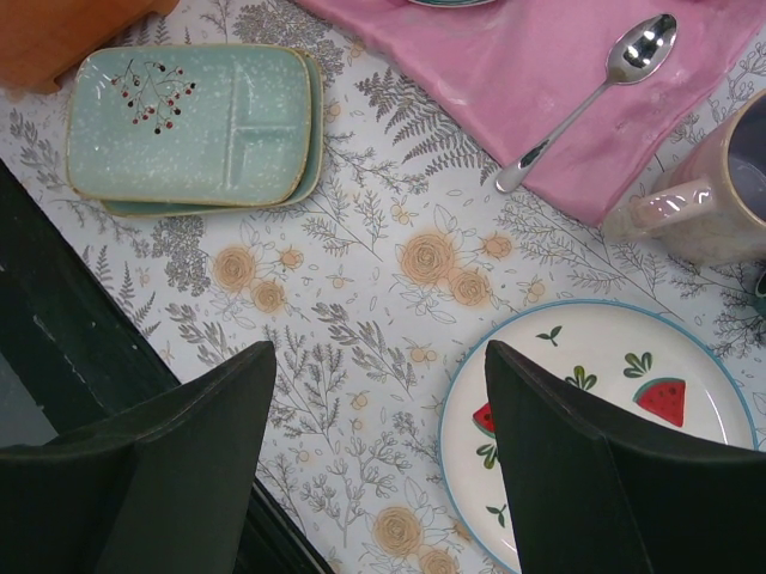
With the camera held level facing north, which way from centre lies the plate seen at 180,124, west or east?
West.

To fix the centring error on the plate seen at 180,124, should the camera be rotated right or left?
Left.

